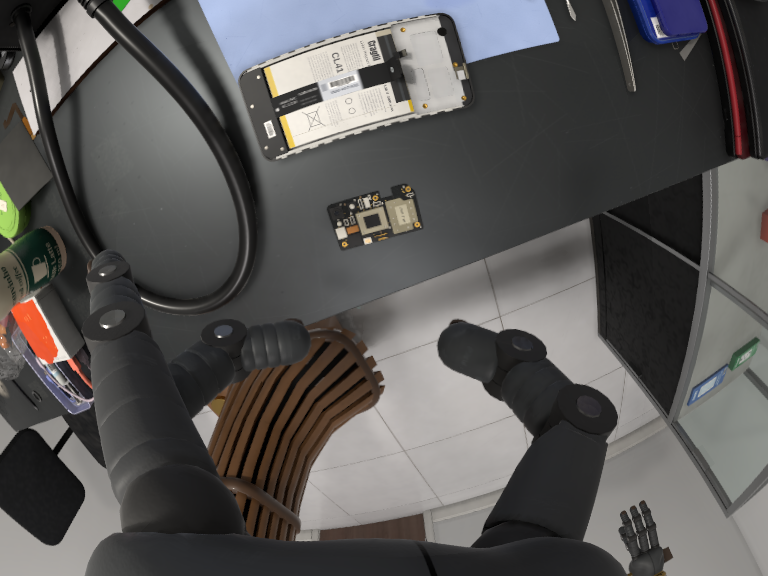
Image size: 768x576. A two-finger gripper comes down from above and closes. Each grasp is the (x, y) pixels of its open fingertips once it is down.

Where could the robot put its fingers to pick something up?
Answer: [[312, 35], [346, 147]]

